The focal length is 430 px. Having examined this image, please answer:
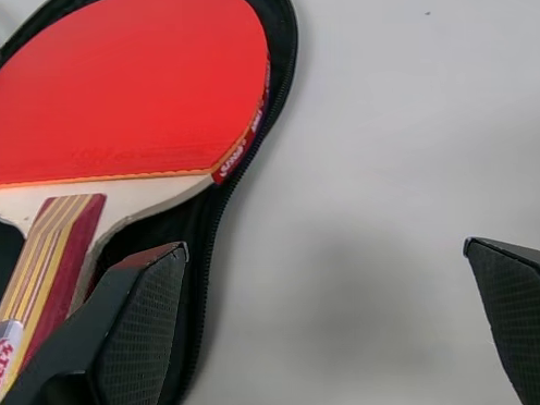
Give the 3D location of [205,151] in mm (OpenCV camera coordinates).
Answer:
(-26, -20, 175)

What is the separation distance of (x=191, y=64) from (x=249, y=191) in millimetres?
71

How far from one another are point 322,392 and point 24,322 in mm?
96

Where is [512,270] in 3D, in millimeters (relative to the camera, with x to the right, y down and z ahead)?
(48, 13, 83)

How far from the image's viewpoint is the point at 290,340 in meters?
0.145

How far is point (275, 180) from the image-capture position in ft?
0.591

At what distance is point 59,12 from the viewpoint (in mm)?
260

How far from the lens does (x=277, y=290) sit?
0.509ft

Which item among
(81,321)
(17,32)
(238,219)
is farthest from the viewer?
(17,32)

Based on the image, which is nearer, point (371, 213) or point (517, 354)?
point (517, 354)

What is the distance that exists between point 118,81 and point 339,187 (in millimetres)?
118

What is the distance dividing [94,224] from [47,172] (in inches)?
1.61

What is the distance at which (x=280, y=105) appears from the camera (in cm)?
19.6

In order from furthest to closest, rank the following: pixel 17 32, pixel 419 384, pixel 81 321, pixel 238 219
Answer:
pixel 17 32, pixel 238 219, pixel 419 384, pixel 81 321

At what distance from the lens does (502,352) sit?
87mm

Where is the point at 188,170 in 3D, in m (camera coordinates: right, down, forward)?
(-0.032, -0.013, 0.170)

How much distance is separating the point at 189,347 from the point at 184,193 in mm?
57

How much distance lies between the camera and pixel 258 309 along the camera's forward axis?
15.3cm

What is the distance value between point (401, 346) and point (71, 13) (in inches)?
9.50

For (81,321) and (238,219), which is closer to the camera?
(81,321)

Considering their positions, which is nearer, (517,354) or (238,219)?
(517,354)

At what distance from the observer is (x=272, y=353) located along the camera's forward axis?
144 millimetres

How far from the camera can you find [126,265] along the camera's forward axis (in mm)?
81
